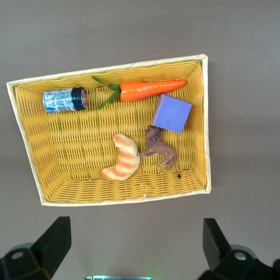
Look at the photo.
The lateral move that lines the hand up with the yellow basket @ <24, 128> is 25.4 centimetres left.
The approach depth from the fingertips to the yellow basket @ <24, 128> is about 30.8 centimetres.
